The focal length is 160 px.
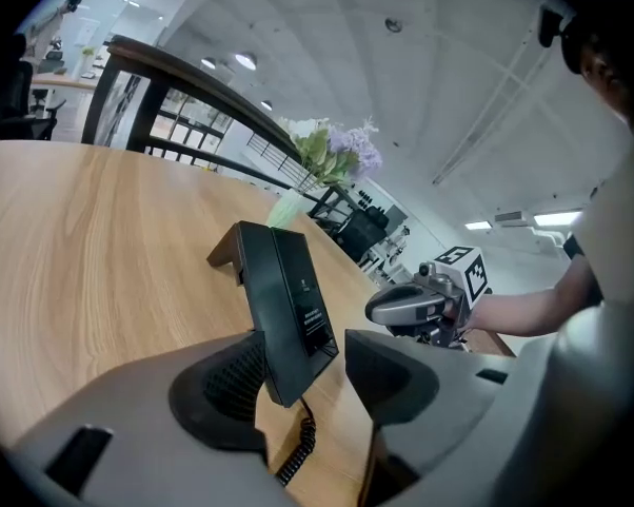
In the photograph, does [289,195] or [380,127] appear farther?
[380,127]

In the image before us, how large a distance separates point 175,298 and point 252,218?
293 mm

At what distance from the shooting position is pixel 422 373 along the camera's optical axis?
39 mm

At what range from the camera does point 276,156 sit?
15.313 ft

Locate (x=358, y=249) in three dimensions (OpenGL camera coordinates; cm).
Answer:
(55.5, 5.7, -209.1)

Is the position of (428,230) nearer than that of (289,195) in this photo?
No

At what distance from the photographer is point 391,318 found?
7.10 inches

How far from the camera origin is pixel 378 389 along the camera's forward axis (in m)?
0.058

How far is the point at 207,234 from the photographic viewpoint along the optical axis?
0.795ft

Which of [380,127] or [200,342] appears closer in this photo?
[200,342]

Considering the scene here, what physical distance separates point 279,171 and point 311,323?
556.1cm

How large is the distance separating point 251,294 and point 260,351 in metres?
0.060

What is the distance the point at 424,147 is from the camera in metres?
3.223

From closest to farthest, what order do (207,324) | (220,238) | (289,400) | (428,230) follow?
(289,400) < (207,324) < (220,238) < (428,230)

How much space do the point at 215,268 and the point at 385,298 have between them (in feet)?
0.859

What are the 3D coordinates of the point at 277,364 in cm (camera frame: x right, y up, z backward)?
(-3.5, -10.2, -12.6)

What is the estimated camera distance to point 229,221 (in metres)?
0.313

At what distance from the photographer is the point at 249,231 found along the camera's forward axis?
0.513 feet

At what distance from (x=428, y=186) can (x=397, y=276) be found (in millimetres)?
3145

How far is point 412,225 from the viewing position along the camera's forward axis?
503.0 cm

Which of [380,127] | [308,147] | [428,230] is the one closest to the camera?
[308,147]

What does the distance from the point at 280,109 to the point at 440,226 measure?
270.33 inches

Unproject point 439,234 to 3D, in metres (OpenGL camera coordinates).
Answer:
(4.046, 0.630, -4.544)
